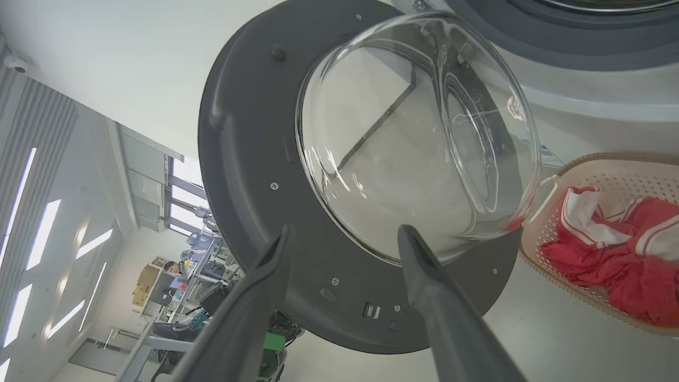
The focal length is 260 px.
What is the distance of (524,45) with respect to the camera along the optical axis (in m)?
0.334

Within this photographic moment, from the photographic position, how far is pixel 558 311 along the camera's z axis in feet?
1.558

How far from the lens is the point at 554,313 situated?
18.94 inches

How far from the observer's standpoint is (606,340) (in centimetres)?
39.6
